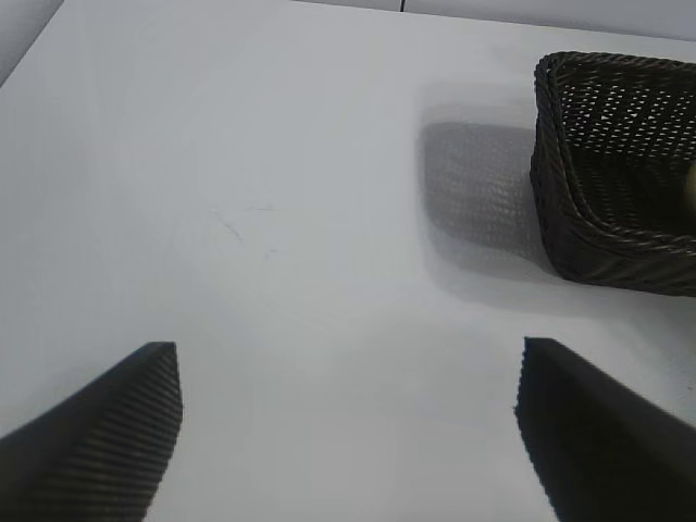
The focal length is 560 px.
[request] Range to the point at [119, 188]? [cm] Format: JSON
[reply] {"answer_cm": 45.9}
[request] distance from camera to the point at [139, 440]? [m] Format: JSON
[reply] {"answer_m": 0.099}
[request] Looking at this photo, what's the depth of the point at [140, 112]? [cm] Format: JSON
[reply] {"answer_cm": 51.9}
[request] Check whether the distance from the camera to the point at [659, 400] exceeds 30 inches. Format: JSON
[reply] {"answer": false}
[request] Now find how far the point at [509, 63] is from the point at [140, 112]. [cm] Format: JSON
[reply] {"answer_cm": 39.2}
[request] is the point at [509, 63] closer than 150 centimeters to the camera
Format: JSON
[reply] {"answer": true}
